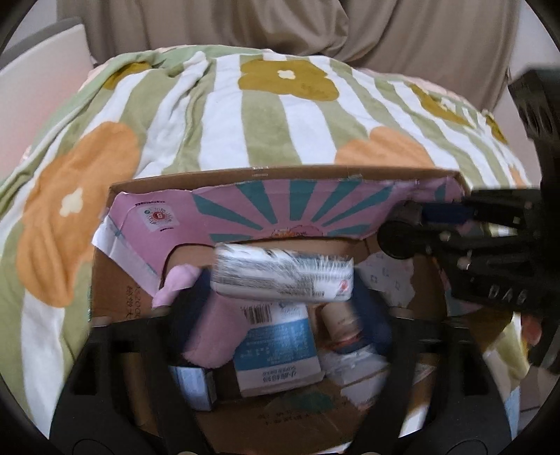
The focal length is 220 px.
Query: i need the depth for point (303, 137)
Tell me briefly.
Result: Somewhere near 31.2 centimeters.
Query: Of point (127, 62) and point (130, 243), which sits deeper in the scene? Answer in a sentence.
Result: It's point (127, 62).
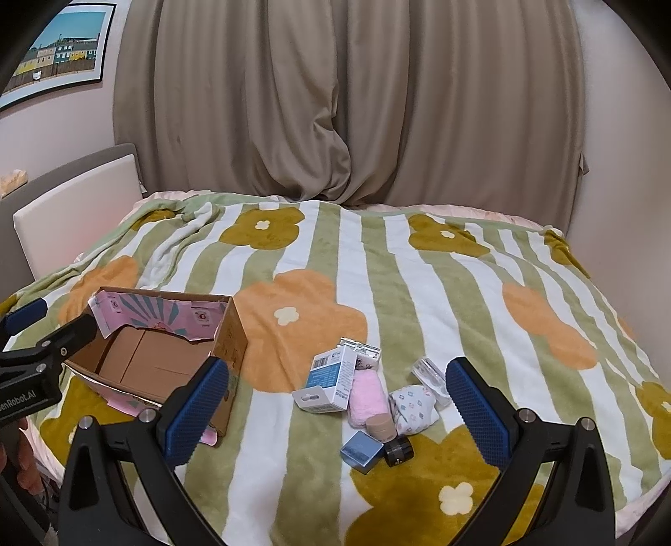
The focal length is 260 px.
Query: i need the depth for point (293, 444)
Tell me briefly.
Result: Somewhere near 27.2 centimeters.
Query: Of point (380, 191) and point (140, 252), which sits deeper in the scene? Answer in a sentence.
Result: It's point (380, 191).
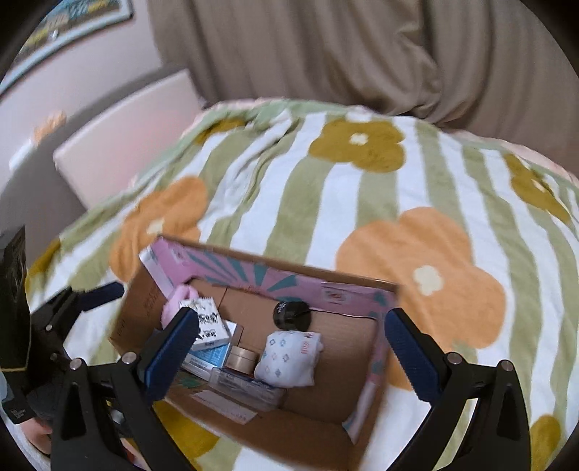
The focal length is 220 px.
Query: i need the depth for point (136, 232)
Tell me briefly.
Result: Somewhere near 40.0 centimeters.
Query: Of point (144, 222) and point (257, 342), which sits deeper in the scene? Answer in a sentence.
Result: It's point (144, 222).
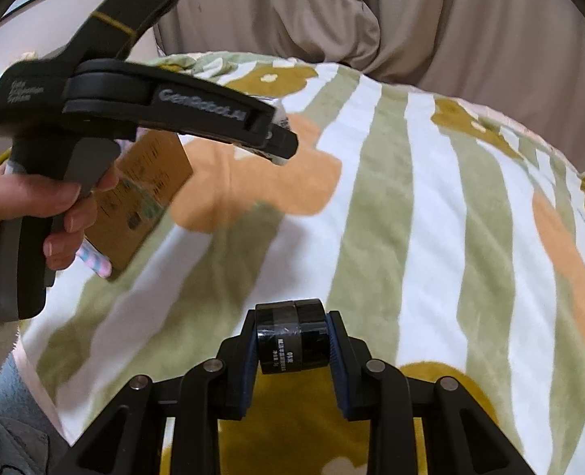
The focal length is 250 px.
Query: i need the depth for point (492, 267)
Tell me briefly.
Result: Somewhere near 20.1 centimeters.
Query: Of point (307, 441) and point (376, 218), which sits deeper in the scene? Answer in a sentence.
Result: It's point (376, 218).
